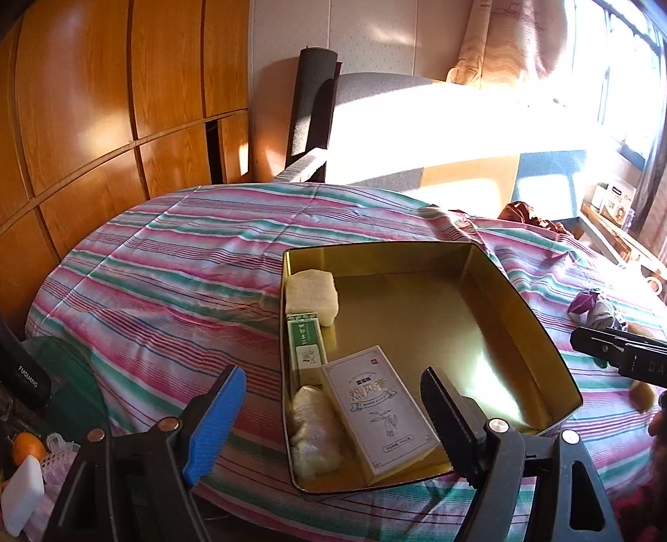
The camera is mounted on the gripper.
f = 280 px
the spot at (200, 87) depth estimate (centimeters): 82
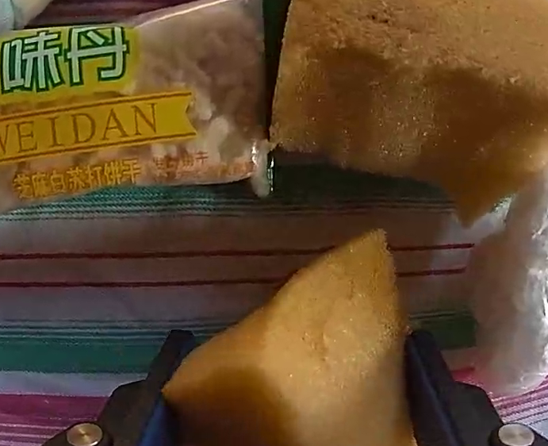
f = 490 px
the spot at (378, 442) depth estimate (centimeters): 10
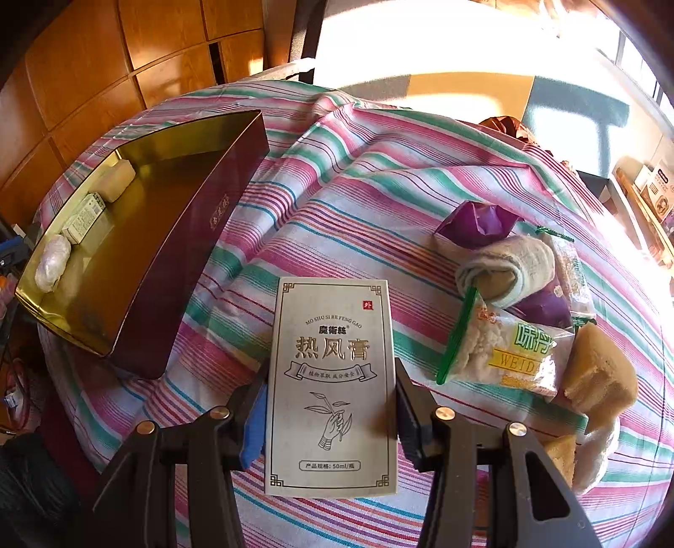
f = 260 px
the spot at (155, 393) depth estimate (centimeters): 13
